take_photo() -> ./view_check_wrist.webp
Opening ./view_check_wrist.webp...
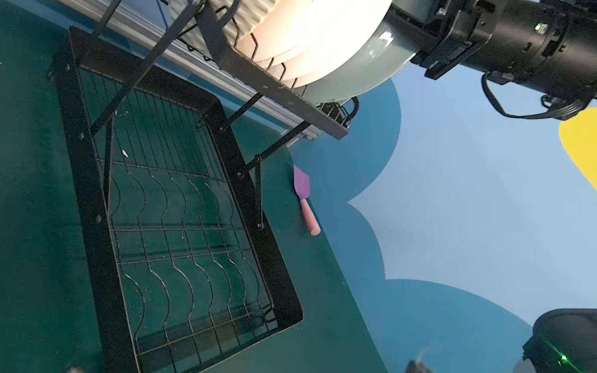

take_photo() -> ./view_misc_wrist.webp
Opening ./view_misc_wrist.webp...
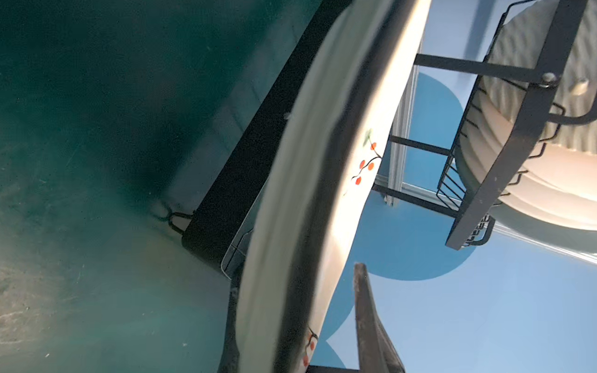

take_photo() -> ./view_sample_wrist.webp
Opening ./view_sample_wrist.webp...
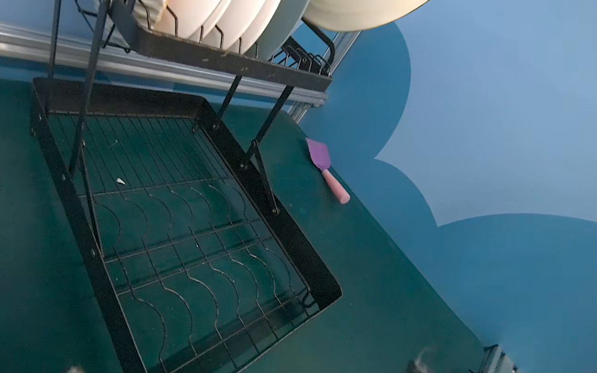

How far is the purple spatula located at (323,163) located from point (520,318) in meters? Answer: around 0.484 m
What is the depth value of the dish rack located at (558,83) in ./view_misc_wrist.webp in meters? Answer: around 0.279 m
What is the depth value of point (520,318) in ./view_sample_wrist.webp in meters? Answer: around 0.699 m
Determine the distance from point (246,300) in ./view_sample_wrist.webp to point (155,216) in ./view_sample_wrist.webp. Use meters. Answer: around 0.163 m
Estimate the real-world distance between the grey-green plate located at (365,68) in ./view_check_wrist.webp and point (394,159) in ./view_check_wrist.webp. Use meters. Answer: around 0.543 m
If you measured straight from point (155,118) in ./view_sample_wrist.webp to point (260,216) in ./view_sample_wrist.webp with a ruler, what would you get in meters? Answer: around 0.245 m
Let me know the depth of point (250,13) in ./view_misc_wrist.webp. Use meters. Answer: around 0.306 m
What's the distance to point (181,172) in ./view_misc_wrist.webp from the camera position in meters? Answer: around 0.285 m
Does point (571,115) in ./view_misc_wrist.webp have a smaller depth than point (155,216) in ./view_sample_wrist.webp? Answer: yes
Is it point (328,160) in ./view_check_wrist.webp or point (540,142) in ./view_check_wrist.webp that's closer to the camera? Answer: point (540,142) in ./view_check_wrist.webp
